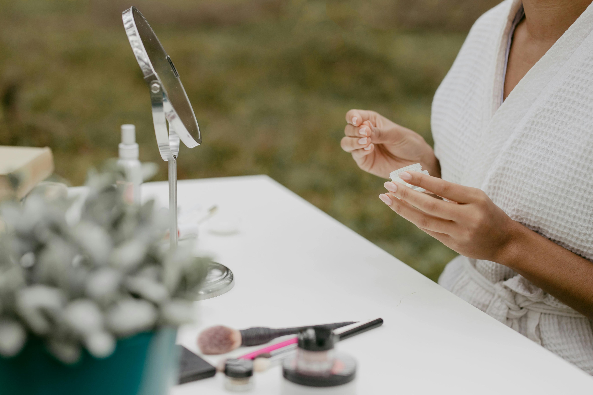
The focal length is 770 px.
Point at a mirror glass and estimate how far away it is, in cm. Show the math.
Pixel: (165, 79)
Edges: (131, 8), (196, 144)
Size in pixels = sqrt((196 - 131)^2 + (144 - 8)^2) = 151 px
Actual size: about 17.3 cm
Depth = focal length * actual size / size in pixels = 770 * 17.3 / 151 = 88.2 cm
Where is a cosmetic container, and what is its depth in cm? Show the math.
Pixel: (130, 163)
Edges: (127, 124), (134, 203)
Size in pixels = sqrt((134 - 127)^2 + (203 - 124)^2) = 79 px
Actual size: about 11.1 cm
Depth = focal length * actual size / size in pixels = 770 * 11.1 / 79 = 108.2 cm
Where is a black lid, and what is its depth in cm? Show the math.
Pixel: (322, 380)
Edges: (283, 375), (356, 371)
Size in pixels = sqrt((356 - 283)^2 + (375 - 371)^2) = 73 px
Actual size: about 6.5 cm
Depth = focal length * actual size / size in pixels = 770 * 6.5 / 73 = 68.6 cm
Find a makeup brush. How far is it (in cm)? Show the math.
Pixel: (247, 336)
Edges: (197, 343), (354, 322)
Size in pixels = sqrt((354 - 197)^2 + (343 - 322)^2) = 158 px
Actual size: about 16.3 cm
Depth = focal length * actual size / size in pixels = 770 * 16.3 / 158 = 79.4 cm
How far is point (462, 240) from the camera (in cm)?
95.7
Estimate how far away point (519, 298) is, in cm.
109.1
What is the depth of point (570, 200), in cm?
101.9
